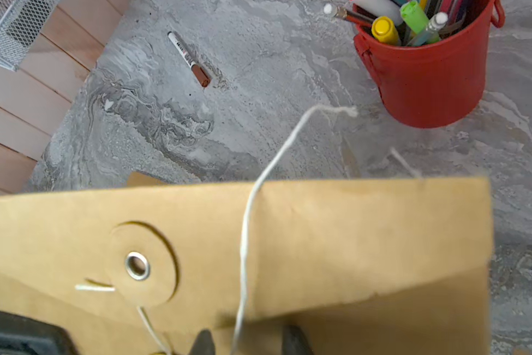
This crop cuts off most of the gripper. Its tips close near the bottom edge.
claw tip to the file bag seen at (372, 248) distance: 4.3 centimeters
